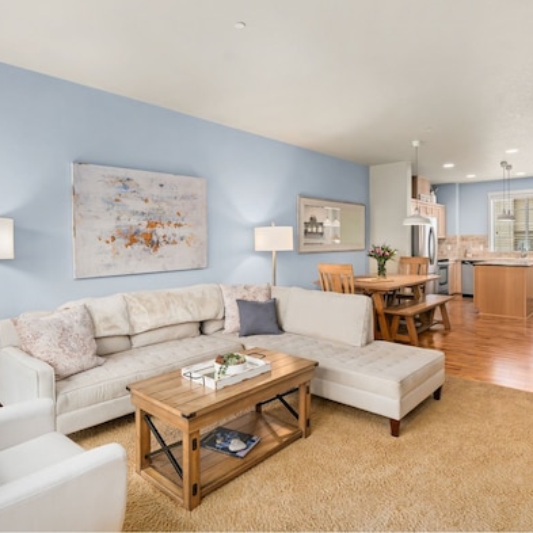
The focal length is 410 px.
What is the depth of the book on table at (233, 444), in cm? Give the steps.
Edge pixels: (203, 435), (253, 448)
Actual size ≈ 31.2 cm
Size in pixels = √((253 - 203)² + (448 - 435)²) = 52 px
Depth = focal length · actual size / size in pixels = 410 · 31.2 / 52 = 246.0 cm
